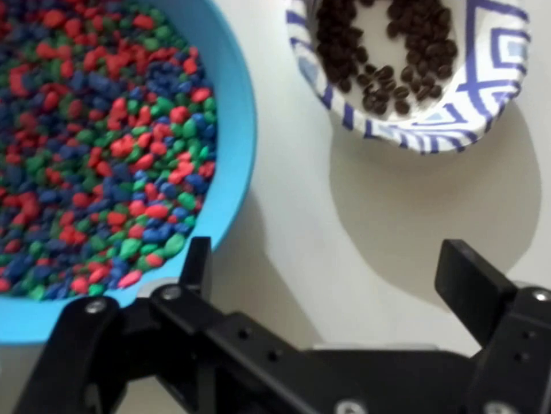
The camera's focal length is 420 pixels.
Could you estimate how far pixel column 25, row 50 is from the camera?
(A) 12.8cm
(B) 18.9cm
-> (B) 18.9cm
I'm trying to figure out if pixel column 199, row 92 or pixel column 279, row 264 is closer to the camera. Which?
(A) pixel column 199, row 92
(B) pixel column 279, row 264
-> (A) pixel column 199, row 92
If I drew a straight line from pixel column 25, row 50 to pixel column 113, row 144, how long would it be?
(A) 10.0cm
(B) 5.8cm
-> (B) 5.8cm
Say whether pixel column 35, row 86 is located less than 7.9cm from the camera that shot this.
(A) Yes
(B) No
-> (B) No
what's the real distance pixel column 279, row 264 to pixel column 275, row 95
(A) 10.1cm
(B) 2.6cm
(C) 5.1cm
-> (A) 10.1cm
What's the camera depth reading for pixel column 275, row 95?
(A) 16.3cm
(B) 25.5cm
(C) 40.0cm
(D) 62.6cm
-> (B) 25.5cm
